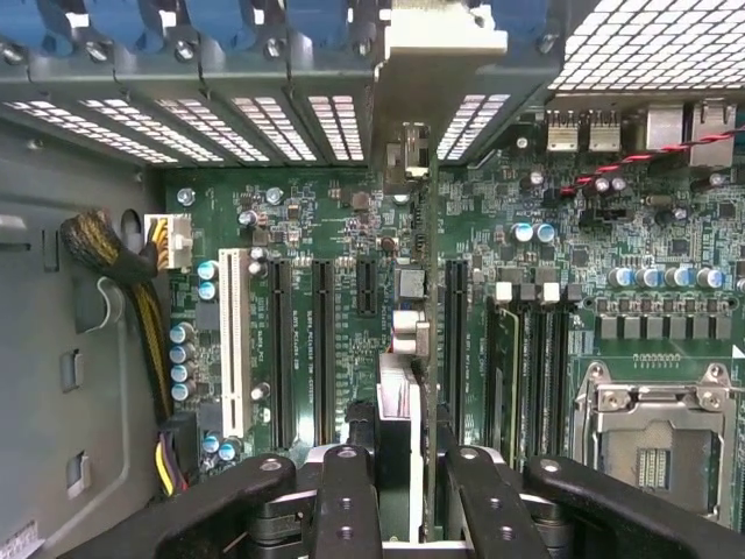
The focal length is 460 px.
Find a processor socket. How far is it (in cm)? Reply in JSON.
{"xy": [664, 437], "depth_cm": 21.3}
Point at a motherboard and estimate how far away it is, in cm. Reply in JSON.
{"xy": [590, 319], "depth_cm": 21.3}
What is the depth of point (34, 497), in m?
0.144
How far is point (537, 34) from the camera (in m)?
0.096
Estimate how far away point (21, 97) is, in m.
0.115
